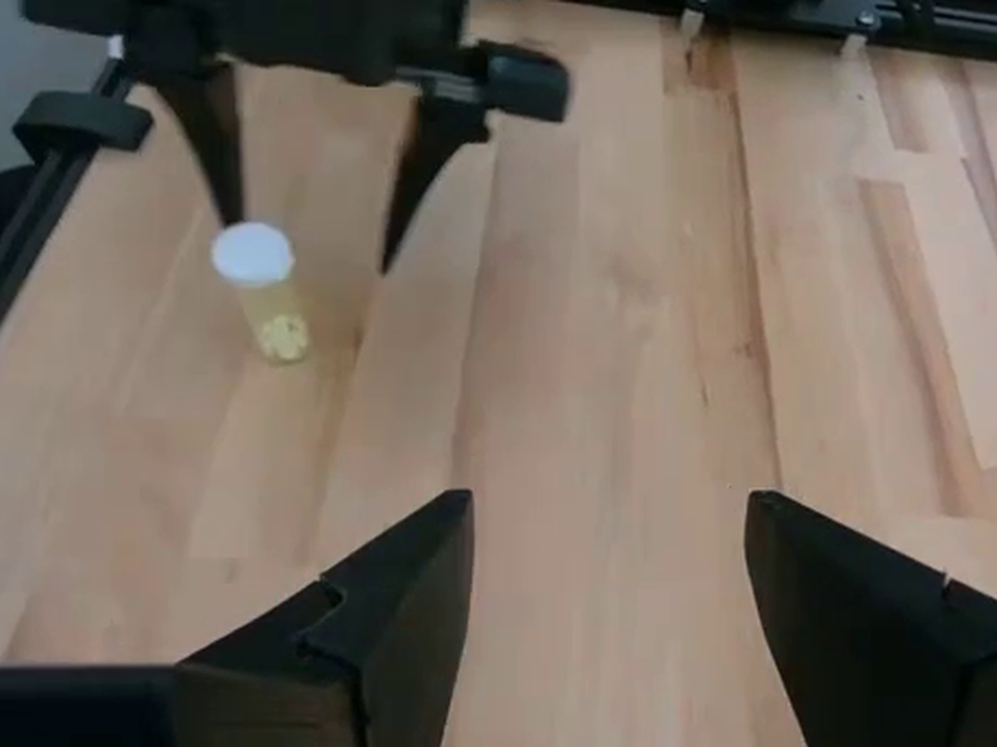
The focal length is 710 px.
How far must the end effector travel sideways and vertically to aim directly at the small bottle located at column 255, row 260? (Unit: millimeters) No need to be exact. 119 millimeters left; 12 millimeters up
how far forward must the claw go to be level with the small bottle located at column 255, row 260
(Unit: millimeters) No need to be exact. 159 millimeters
